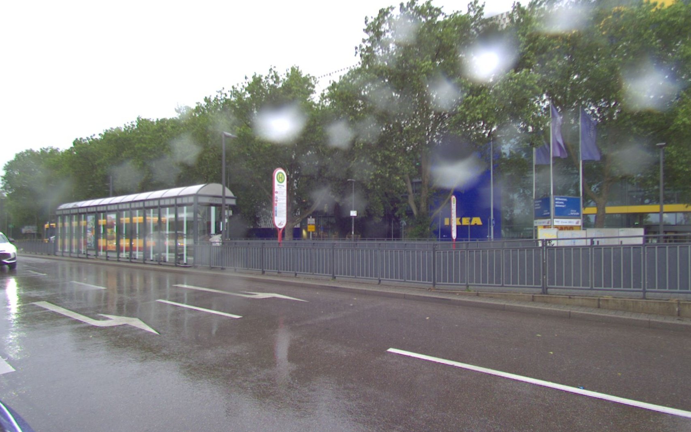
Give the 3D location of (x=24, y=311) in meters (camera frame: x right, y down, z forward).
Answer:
(-6.21, 1.79, 7.71)

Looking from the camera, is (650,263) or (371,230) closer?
(650,263)

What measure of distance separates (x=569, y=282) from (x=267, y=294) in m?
8.03

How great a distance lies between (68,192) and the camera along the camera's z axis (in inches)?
2821

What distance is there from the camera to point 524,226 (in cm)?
5452

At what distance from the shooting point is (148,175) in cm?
5252

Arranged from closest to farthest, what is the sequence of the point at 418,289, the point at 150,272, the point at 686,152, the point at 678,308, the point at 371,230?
the point at 678,308
the point at 418,289
the point at 150,272
the point at 686,152
the point at 371,230

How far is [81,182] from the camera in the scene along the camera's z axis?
62.1 metres

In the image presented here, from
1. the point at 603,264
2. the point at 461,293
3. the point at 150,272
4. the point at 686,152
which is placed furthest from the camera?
the point at 686,152

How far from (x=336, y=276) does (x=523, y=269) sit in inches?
175

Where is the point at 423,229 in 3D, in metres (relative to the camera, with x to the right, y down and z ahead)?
(6.84, 1.17, 35.64)

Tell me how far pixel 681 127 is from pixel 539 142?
8073mm

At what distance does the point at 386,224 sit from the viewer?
225 ft

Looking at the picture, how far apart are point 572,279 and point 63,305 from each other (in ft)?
32.3

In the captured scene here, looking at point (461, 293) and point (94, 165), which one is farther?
point (94, 165)

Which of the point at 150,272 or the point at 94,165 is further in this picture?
the point at 94,165

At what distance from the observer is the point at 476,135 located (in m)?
27.1

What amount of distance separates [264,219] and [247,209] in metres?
25.0

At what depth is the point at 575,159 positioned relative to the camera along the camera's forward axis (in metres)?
33.8

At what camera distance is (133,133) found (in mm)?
59276

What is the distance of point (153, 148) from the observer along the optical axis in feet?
170

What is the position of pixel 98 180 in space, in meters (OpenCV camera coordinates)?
(-36.91, -5.17, 60.12)

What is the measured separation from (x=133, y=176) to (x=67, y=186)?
13.1 m
